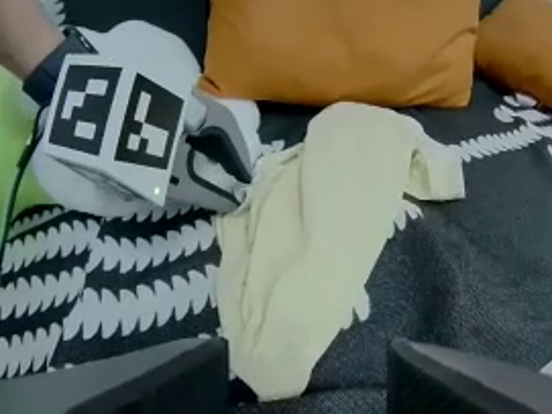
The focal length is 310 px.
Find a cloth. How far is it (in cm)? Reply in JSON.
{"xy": [306, 237], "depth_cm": 31.7}
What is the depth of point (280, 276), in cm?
28.5
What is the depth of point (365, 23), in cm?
45.3
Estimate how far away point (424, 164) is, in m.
0.40
